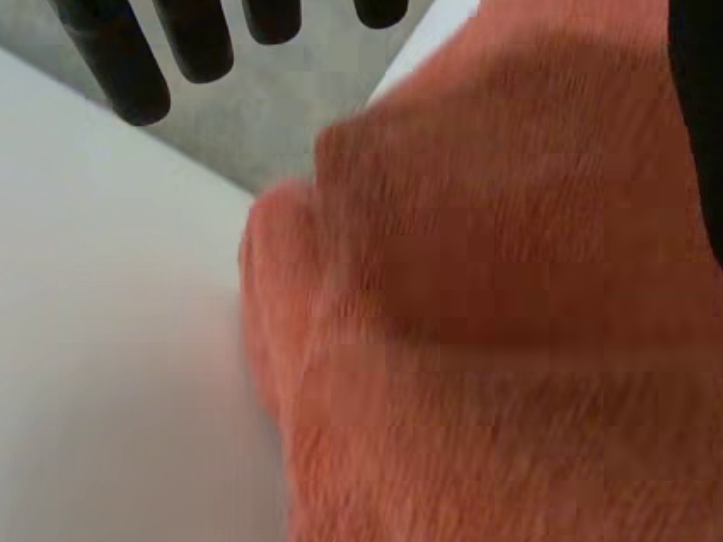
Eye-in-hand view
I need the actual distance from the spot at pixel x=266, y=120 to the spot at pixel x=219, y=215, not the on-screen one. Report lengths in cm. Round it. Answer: The actual distance between the spot at pixel x=266, y=120 and the spot at pixel x=219, y=215 is close to 10 centimetres.
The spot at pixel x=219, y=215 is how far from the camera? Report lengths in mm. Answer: Relative to the camera, the spot at pixel x=219, y=215 sits at a depth of 465 millimetres.
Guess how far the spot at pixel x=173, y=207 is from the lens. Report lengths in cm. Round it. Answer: The range from the camera to the spot at pixel x=173, y=207 is 44 centimetres.
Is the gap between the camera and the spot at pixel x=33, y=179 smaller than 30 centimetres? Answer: no
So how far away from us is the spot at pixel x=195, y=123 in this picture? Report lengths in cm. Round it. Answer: The distance between the lens and the spot at pixel x=195, y=123 is 51 centimetres.
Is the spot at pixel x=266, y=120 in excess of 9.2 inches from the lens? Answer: yes
